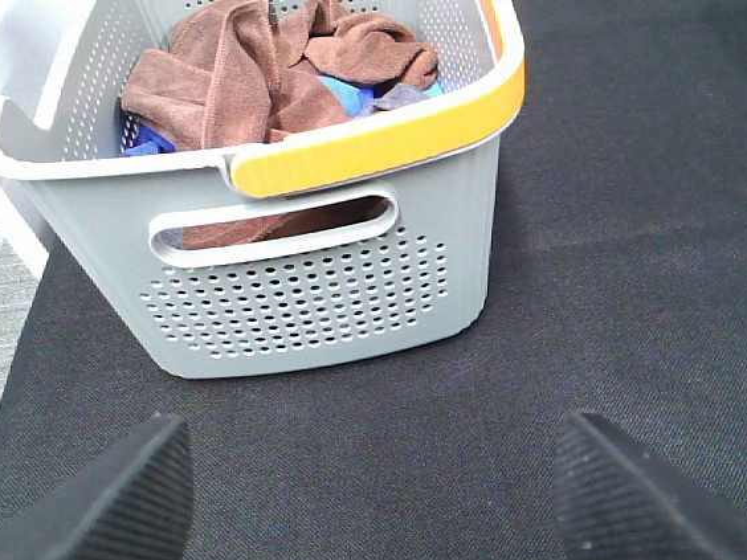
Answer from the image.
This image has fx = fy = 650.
1. Where in the image do you see the grey perforated basket, and how far from the camera (in centimetres)?
[321, 291], 36.5 cm
2. How far must the end effector travel sideways and vertically to aim directly at the rust-brown towel @ [215, 85]?
Left by 9.3 cm, then up by 4.5 cm
